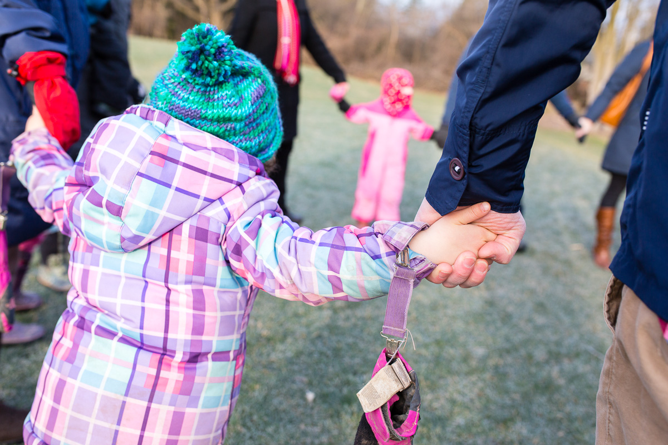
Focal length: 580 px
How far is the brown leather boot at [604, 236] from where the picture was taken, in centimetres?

Around 264.2 centimetres

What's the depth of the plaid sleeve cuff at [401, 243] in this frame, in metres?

Around 0.792 metres

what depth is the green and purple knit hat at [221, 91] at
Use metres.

Around 0.874 metres

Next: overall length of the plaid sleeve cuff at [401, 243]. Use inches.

Around 3.5 inches

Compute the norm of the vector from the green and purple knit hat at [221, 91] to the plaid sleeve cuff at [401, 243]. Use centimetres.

Around 35.4 centimetres

